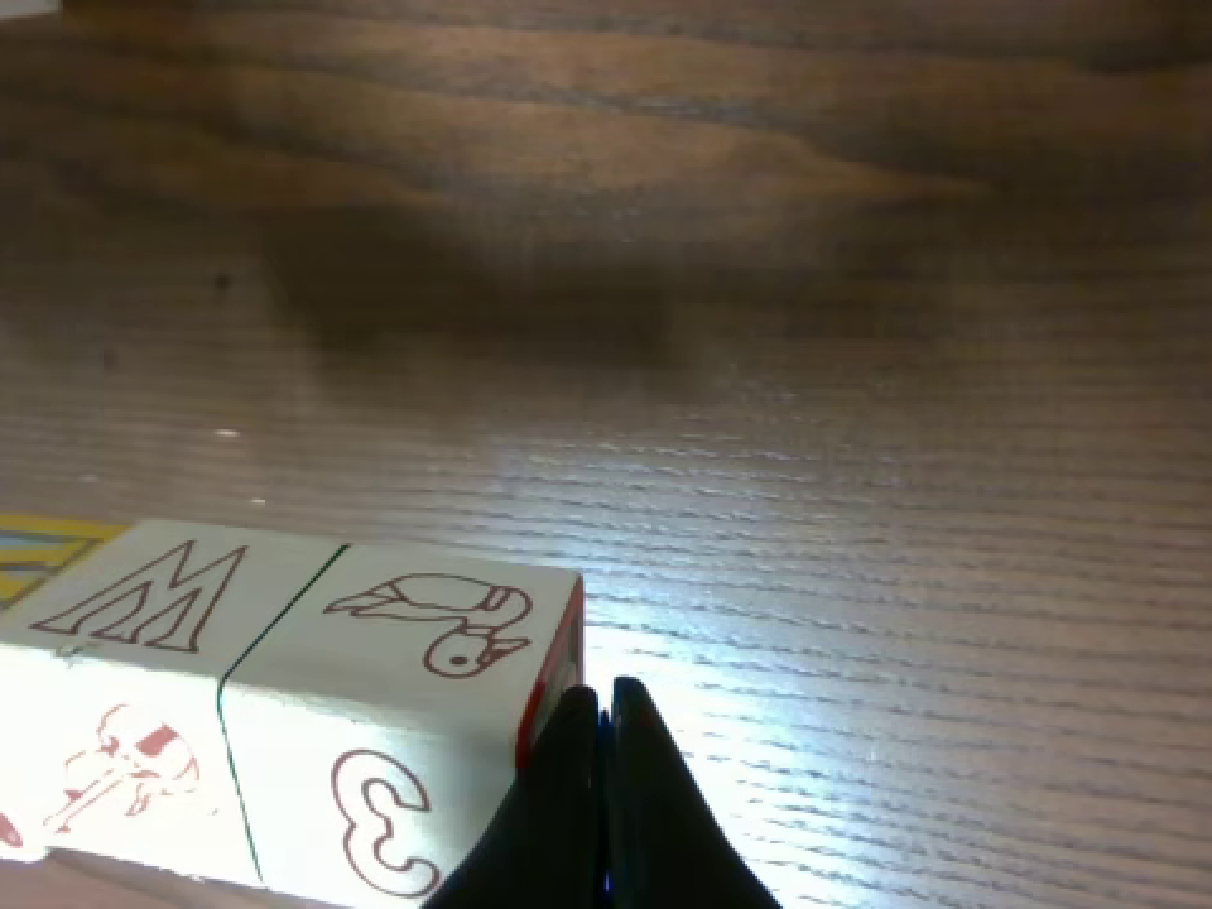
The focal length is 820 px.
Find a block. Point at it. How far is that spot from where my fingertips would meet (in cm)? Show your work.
Where the fingertips would meet: pixel (579, 752), depth ≈ 9.5 cm
Block: pixel (405, 677), depth ≈ 8.1 cm
Ahead = object depth - fingertip depth = 8.1 - 9.5 = -1.4 cm
Right of the fingertips ≈ -1.7 cm
Down from the fingertips ≈ -1.2 cm
Straight-line distance = sqrt(ahead^2 + right^2 + down^2) = sqrt((-1.4)^2 + (-1.7)^2 + (-1.2)^2) = 2.5 cm
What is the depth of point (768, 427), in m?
0.160
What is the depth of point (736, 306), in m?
0.159
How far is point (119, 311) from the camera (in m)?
0.198
